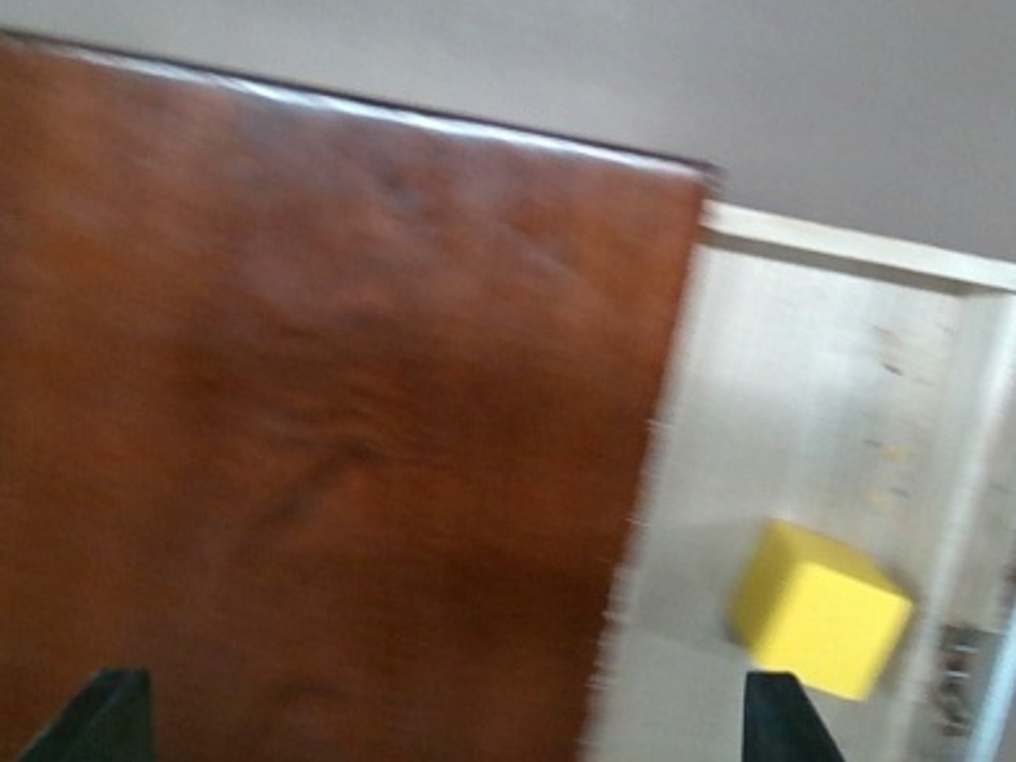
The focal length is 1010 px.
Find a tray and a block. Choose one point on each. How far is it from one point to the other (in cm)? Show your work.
Tray: at (843, 421), depth ~ 44.0 cm
Block: at (815, 607), depth ~ 39.8 cm
Offset in the image plane ~ 7.4 cm
Depth offset = 44.0 - 39.8 = 4.2 cm
Total distance = sqrt(offset in the image plane**2 + depth offset**2) = sqrt(7.4**2 + 4.2**2) = 8.5 cm
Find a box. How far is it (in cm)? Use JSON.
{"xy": [273, 498], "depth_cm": 34.4}
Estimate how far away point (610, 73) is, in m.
0.526
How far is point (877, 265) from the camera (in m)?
0.421
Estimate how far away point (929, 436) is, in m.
0.439
